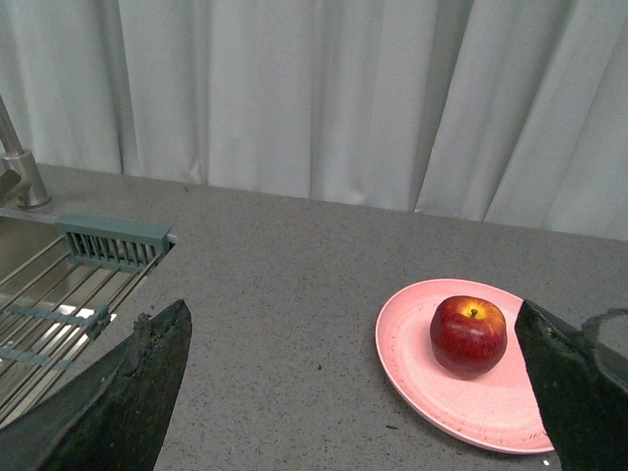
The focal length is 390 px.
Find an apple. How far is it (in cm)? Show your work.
Position in the image: (467, 328)
Opposite edges: (468, 295), (468, 378)
Apparent size = 378 - 295 = 83 px
Real size ≈ 8.5 cm
Distance = focal length · real size / apparent size = 390 · 8.5 / 83 = 39.9 cm
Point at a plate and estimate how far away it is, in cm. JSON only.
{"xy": [489, 411], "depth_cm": 39.1}
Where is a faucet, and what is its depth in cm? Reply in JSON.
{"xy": [21, 179], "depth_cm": 66.6}
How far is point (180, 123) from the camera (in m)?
0.735
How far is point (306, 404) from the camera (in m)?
0.391
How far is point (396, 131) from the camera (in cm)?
65.6
